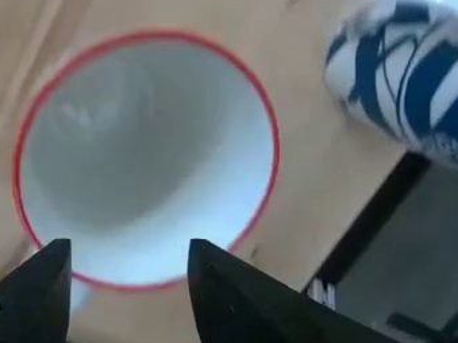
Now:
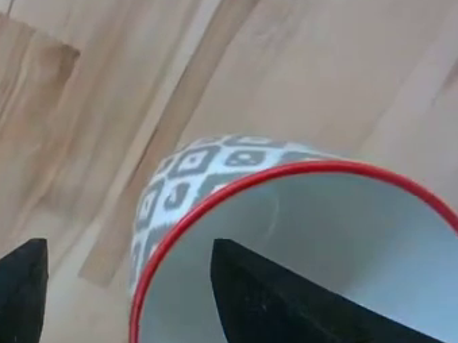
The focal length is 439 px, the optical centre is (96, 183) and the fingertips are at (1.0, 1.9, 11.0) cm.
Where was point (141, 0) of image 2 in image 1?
out of view
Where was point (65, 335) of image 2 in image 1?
out of view
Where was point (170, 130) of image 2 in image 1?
[62, 34]
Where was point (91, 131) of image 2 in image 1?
out of view
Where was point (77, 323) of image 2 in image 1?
out of view
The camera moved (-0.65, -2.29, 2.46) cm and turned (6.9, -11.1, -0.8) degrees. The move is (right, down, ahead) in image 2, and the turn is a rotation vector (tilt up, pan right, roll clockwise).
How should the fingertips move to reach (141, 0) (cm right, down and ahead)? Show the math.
In image 1: out of view, so can't triangulate
Depth by eye ≈ 18.3 cm
Right of the camera = (x - centre x) * depth / focal length = (141 - 96) * 18.3 / 439 = 1.9 cm
Down from the camera = (y - centre y) * depth / focal length = (0 - 183) * 18.3 / 439 = -7.6 cm
Offset = (right, down, depth) - fingertips = (1.9, -7.6, 18.3) - (1.0, 1.9, 11.0) = (0.9, -9.5, 7.3) cm
Between the fingers? no
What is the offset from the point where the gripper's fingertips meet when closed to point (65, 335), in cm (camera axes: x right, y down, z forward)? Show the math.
In image 1: out of view, so can't triangulate
Depth by eye ≈ 22.4 cm
Right of the camera = (x - centre x) * depth / focal length = (65 - 96) * 22.4 / 439 = -1.6 cm
Down from the camera = (y - centre y) * depth / focal length = (335 - 183) * 22.4 / 439 = 7.8 cm
Offset = (right, down, depth) - fingertips = (-1.6, 7.8, 22.4) - (1.0, 1.9, 11.0) = (-2.6, 5.9, 11.4) cm
Between the fingers? no
